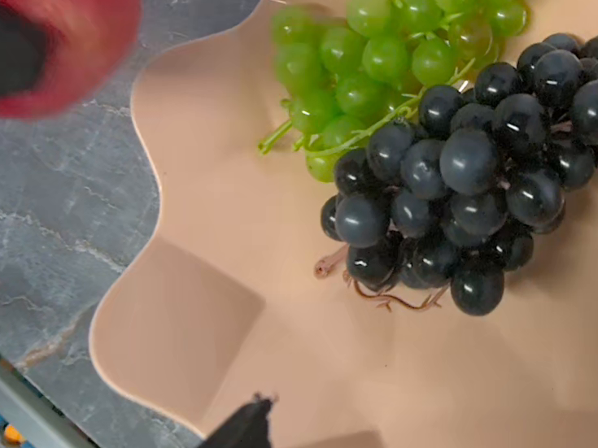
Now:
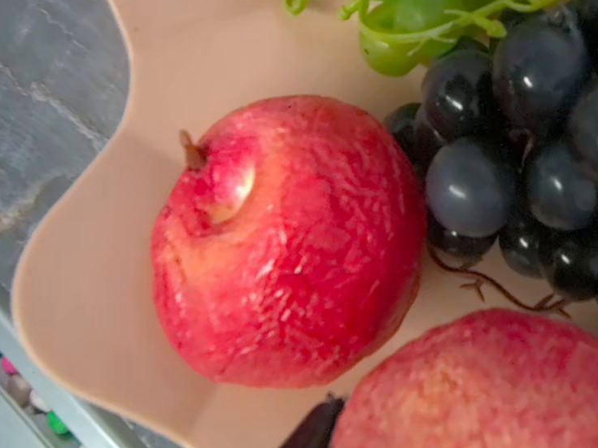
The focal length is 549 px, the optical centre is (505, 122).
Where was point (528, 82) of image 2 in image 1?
[383, 155]
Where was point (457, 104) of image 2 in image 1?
[352, 177]
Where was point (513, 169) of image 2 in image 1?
[384, 207]
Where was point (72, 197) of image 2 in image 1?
[124, 278]
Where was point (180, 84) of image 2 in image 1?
[191, 204]
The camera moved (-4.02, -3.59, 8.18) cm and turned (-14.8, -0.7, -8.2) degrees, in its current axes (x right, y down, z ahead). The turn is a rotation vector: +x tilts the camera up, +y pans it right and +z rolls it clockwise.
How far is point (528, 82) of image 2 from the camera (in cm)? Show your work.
Same point in image 1: (383, 155)
Lens distortion: small
Corrected for the turn = (383, 155) rotated by (14.8, 0.7, 8.2) degrees = (394, -6)
Shift in x = 394 - 528 = -134 px
Pixels from centre = 394 - 505 = -111 px
Depth = (focal length * move right - pixels from centre * move ahead) / shift = (549 * (-4.02) - (-111) * 8.18) / (-134) = (-2206.98 - (-907.98)) / (-134) = -1299 / (-134) = 9.7 cm
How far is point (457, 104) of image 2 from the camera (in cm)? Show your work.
Same point in image 1: (352, 177)
Lens distortion: small
Corrected for the turn = (352, 177) rotated by (14.8, 0.7, 8.2) degrees = (361, 12)
Shift in x = 361 - 457 = -96 px
Pixels from centre = 361 - 505 = -144 px
Depth = (focal length * move right - pixels from centre * move ahead) / shift = (549 * (-4.02) - (-144) * 8.18) / (-96) = (-2206.98 - (-1177.92)) / (-96) = -1029.06 / (-96) = 10.7 cm
